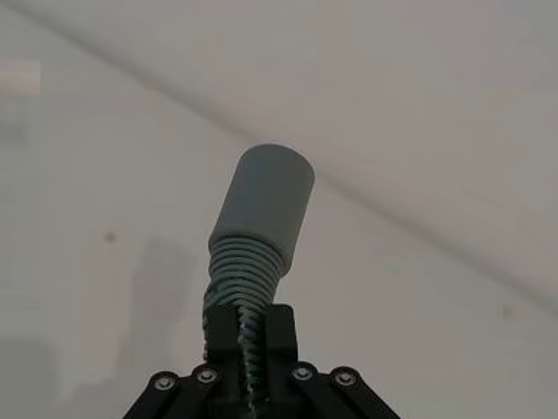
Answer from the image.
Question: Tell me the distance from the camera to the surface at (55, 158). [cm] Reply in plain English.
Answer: 30.8 cm, roughly.

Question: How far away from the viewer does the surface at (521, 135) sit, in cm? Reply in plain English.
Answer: Looks like 37.5 cm.

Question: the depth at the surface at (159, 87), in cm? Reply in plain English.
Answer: 40.3 cm.

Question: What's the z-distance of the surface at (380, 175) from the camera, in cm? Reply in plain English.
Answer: About 41.9 cm.

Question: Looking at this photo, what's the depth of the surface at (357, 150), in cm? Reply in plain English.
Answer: 41.5 cm.

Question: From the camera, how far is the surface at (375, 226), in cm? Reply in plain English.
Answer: About 38.7 cm.

